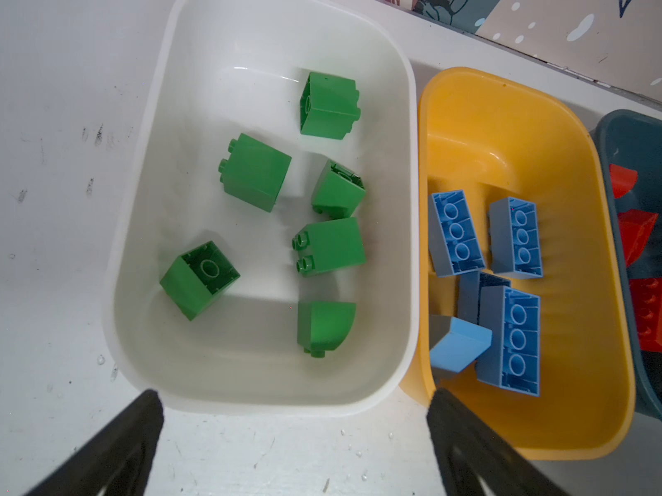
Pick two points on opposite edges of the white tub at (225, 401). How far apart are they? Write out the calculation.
Physical size ≈ 16.6 cm
Edge pixels: (122, 207), (418, 207)
Size in the image = 418 − 122 = 296 px
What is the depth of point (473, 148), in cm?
26.9
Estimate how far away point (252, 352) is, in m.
0.195
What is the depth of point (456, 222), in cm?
23.9
